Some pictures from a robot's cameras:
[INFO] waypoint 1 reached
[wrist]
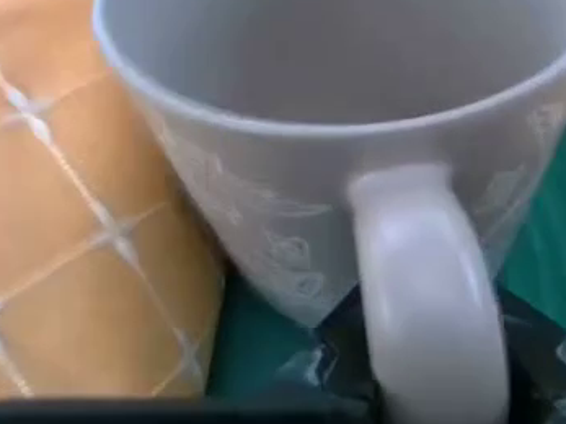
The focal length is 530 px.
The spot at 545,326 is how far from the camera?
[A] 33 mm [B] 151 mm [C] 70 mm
C

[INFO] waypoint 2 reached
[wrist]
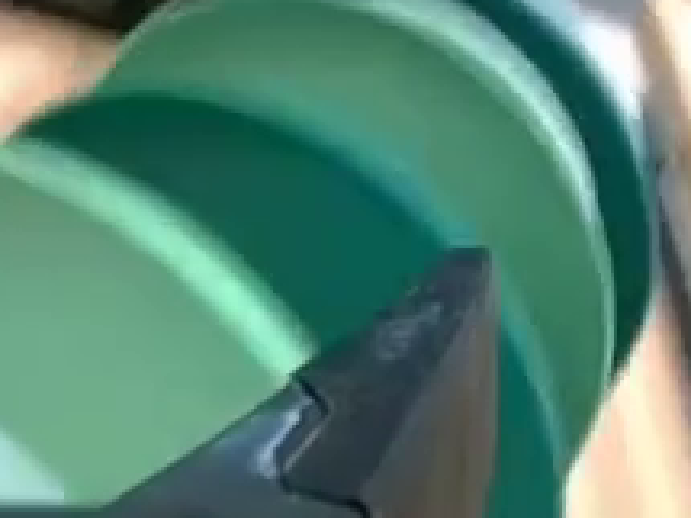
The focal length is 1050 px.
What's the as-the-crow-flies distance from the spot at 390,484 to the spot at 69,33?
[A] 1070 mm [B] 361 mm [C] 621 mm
C

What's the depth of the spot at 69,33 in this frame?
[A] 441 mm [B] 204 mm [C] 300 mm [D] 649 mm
D

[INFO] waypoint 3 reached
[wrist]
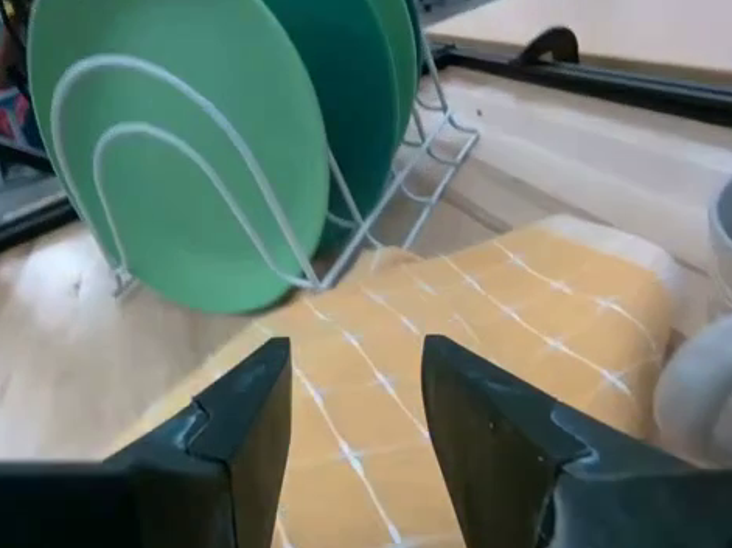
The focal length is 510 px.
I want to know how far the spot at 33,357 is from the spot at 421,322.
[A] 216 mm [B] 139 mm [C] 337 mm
C

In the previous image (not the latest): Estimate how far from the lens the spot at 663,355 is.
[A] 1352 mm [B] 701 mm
B

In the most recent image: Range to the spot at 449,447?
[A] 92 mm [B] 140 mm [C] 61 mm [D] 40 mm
A

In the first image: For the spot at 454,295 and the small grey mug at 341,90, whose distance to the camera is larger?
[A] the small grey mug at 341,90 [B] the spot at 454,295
A

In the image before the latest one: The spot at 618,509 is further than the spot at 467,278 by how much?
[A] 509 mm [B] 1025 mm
A

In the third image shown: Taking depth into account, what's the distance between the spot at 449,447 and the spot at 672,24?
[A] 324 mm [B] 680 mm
B

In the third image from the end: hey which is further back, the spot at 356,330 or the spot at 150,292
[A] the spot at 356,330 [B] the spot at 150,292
B

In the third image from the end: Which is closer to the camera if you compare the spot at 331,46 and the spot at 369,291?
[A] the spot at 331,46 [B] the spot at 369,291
B

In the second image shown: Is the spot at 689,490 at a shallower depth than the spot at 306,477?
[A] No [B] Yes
A

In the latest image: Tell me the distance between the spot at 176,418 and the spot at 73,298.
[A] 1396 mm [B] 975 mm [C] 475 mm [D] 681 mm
C

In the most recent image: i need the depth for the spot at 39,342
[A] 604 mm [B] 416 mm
B

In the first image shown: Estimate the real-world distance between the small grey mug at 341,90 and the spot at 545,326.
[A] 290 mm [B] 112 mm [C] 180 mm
B

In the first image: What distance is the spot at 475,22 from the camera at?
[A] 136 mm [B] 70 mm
A

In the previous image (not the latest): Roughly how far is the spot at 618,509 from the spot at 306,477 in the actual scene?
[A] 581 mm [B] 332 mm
A

